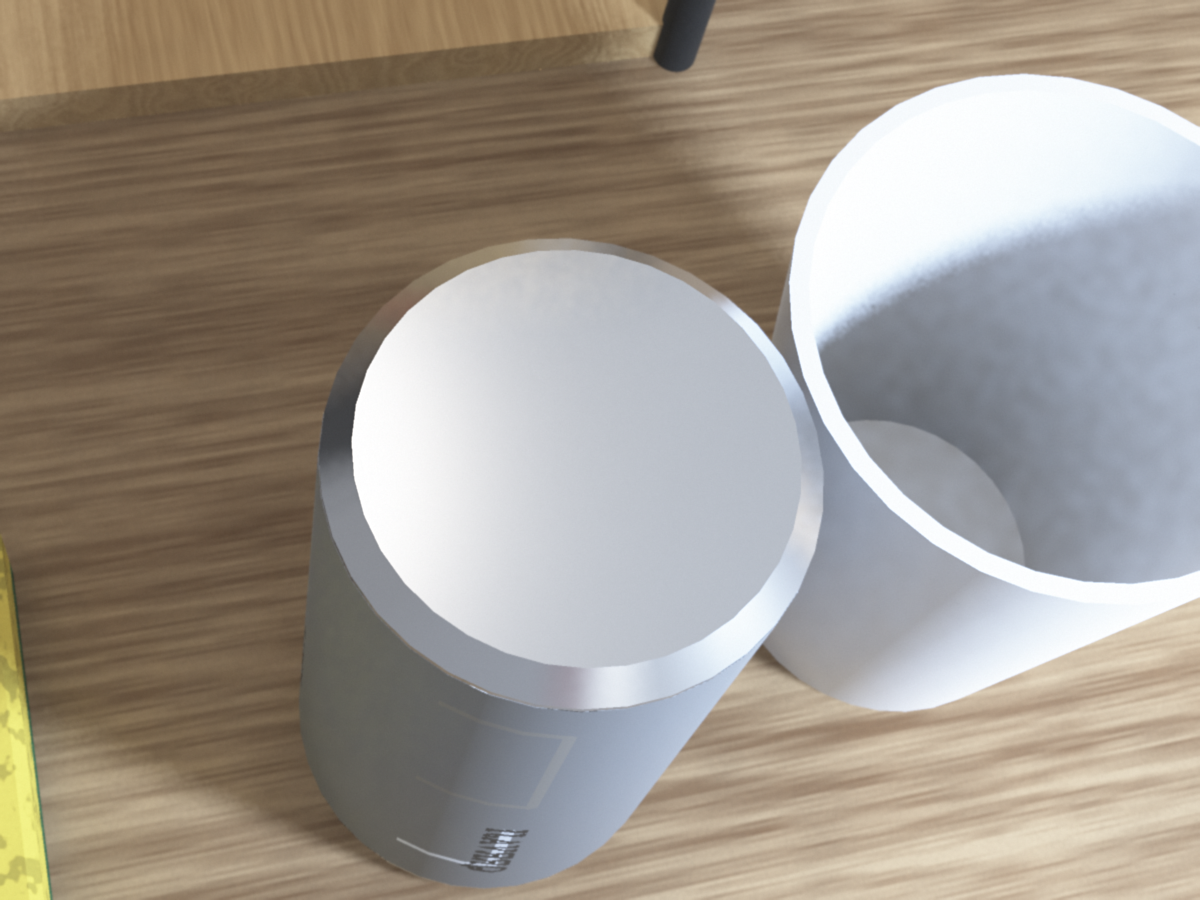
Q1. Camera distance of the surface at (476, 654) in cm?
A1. 24.1cm.

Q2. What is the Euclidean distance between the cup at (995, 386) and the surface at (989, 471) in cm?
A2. 2.3cm.

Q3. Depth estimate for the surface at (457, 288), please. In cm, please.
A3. 25.9cm.

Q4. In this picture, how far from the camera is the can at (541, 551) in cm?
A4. 24.6cm.

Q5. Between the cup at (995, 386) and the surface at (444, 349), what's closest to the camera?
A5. The surface at (444, 349).

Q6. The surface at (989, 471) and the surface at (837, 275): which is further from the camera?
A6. The surface at (989, 471).

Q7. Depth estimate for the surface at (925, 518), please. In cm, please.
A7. 27.9cm.

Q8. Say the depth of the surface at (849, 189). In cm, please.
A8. 30.7cm.

